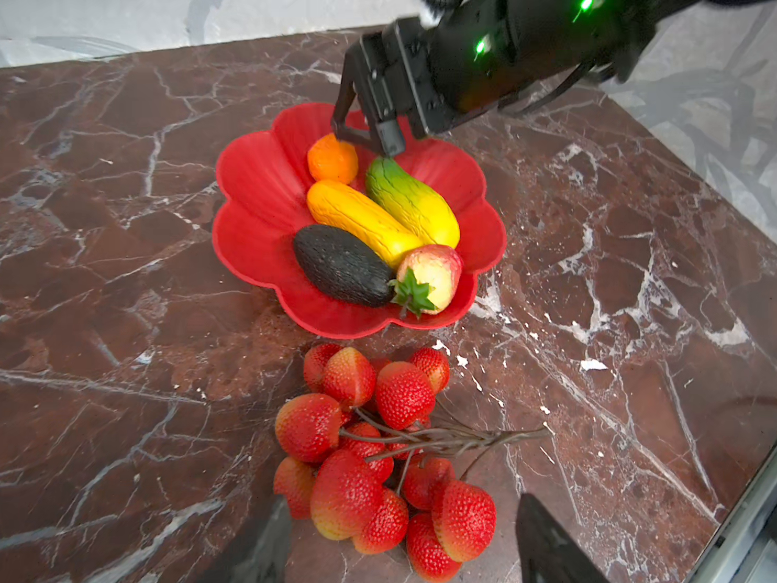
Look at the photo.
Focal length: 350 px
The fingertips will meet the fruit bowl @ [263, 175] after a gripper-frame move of 124 millimeters to the left, 47 millimeters up and 284 millimeters forward.
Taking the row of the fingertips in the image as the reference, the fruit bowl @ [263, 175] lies above it.
